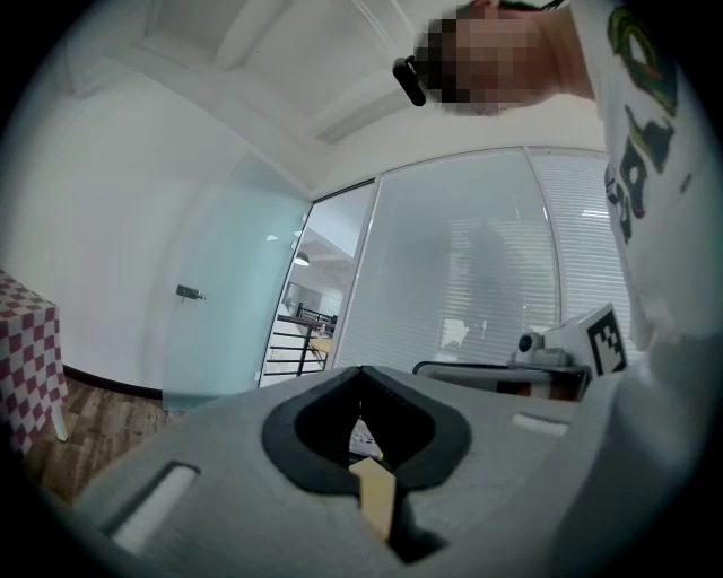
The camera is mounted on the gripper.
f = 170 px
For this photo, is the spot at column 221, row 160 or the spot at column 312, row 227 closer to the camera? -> the spot at column 221, row 160
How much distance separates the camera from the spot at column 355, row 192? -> 1.65 m
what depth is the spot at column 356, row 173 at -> 1.54 m
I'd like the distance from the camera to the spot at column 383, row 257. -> 1.05 m
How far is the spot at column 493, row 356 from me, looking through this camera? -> 0.58 m
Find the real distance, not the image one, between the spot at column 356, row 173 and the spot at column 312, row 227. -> 0.99 m
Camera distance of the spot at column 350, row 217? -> 2.04 m
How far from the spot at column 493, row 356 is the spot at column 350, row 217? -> 1.99 m
